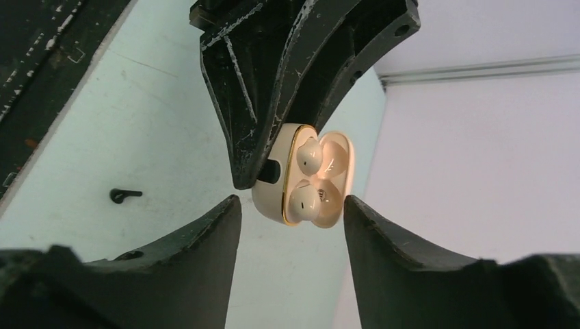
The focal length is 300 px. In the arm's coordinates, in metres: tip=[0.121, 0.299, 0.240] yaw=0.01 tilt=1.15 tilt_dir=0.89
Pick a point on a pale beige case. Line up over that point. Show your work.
Pale beige case: at (331, 181)
Spot straight below the gripper: (291, 200)
Offset right in the image ≈ 0.021 m
Offset up in the image ≈ 0.008 m
Image right, in the arm's axes = (cos(yaw), sin(yaw)) = (cos(0.01), sin(0.01)) = (1.000, 0.010)
Image up, in the arm's axes = (-sin(yaw), cos(yaw)) = (-0.010, 1.000)
Move = offset right × image right + offset up × image up = 0.021 × (1.000, 0.010) + 0.008 × (-0.010, 1.000) = (0.021, 0.008) m
Target = tip + move = (0.121, 0.299) + (0.021, 0.008) = (0.142, 0.307) m
Distance to move = √(0.021² + 0.008²) = 0.022 m
Lined up to begin with (within 0.02 m)? 0.022 ≥ 0.02, so no
